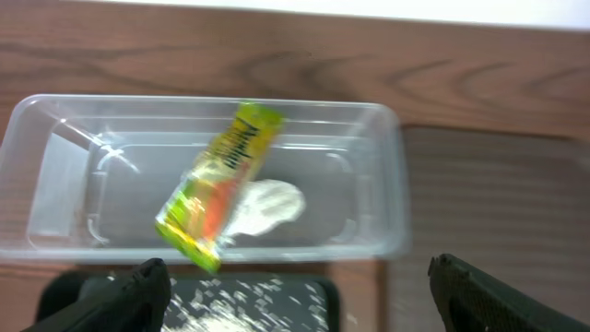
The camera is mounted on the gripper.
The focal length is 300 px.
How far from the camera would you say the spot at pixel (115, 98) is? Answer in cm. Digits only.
25.8
